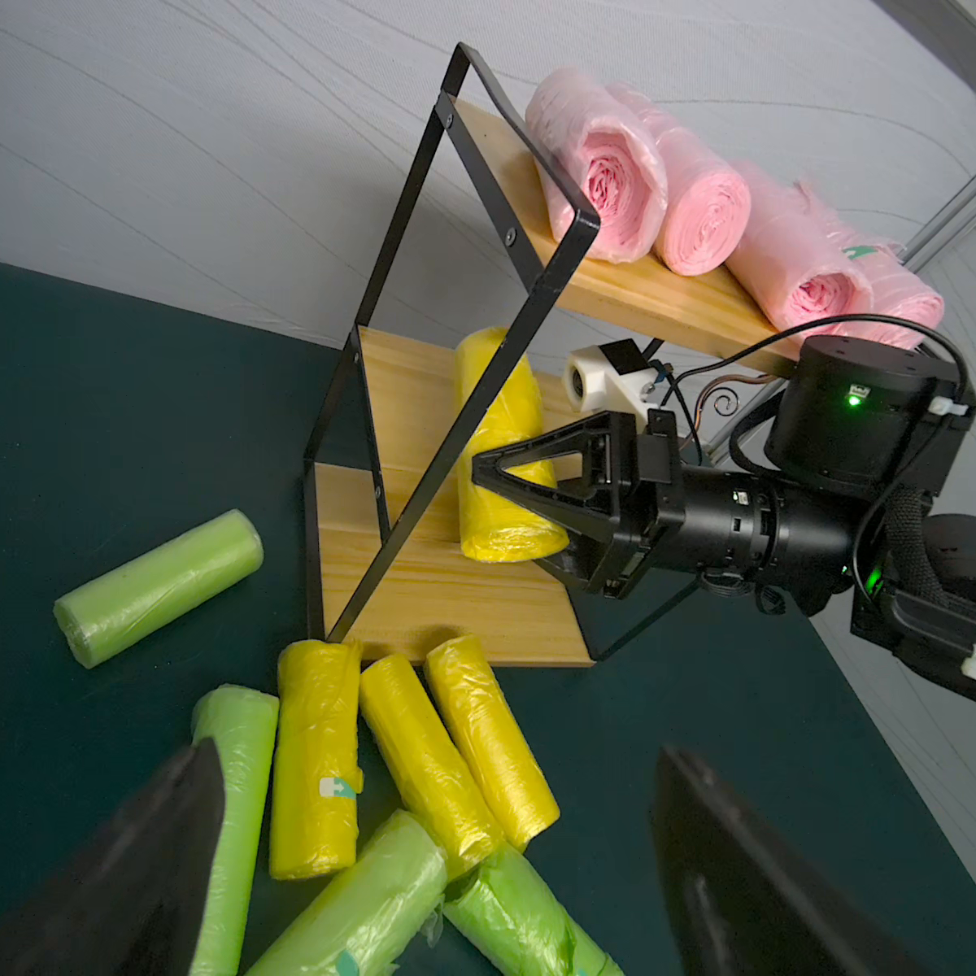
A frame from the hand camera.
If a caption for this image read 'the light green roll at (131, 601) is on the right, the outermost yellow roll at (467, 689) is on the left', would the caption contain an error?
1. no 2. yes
2
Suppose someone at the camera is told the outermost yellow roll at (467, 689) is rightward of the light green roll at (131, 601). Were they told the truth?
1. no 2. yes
2
